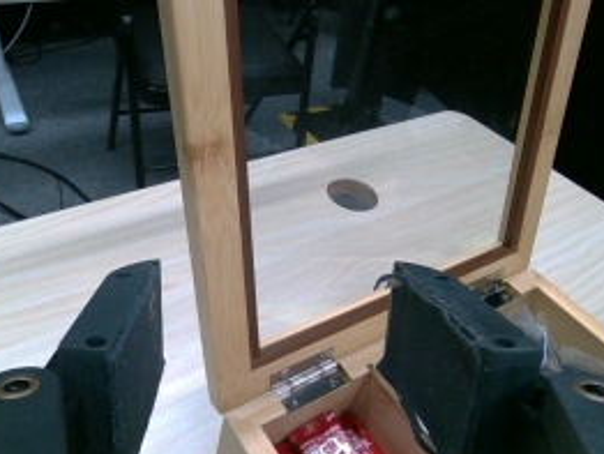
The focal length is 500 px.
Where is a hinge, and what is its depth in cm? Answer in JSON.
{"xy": [314, 376], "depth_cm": 24.6}
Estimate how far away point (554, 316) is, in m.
0.30
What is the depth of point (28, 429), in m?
0.06
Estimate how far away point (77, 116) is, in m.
1.67
